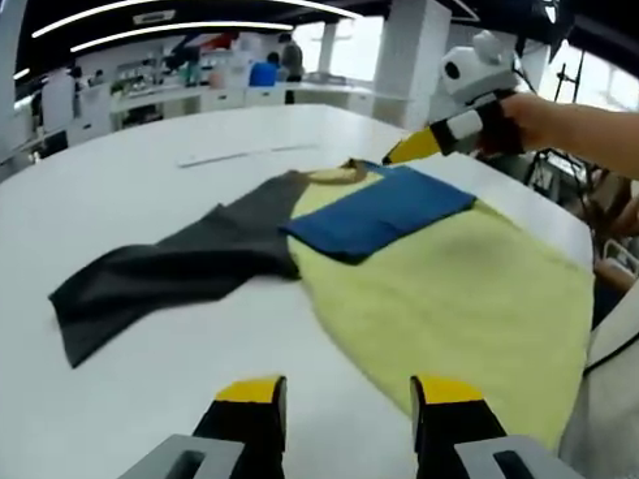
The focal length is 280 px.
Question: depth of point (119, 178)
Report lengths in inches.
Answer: 15.4 in

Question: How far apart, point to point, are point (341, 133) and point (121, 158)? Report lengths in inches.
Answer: 21.6 in

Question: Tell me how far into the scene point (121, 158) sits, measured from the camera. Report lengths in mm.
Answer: 486 mm

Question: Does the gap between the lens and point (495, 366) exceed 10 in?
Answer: no

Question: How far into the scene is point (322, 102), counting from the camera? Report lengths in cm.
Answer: 300.8 cm

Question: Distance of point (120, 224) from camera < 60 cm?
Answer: yes

